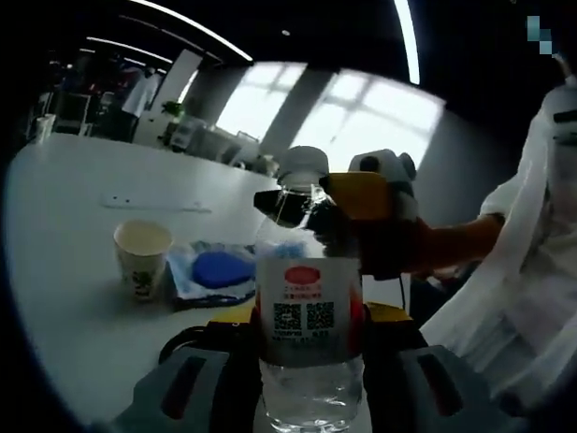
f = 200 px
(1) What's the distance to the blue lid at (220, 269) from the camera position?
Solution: approx. 30.2 cm
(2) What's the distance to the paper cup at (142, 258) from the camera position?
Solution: approx. 15.5 cm
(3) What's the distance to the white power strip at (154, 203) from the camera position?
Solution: approx. 38.5 cm
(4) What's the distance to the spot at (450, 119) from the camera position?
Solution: approx. 165.3 cm
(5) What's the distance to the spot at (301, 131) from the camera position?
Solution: approx. 274.8 cm
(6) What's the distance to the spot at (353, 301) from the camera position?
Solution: approx. 8.5 cm
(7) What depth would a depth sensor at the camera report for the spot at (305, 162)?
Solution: approx. 13.3 cm
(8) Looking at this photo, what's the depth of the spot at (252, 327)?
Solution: approx. 8.2 cm
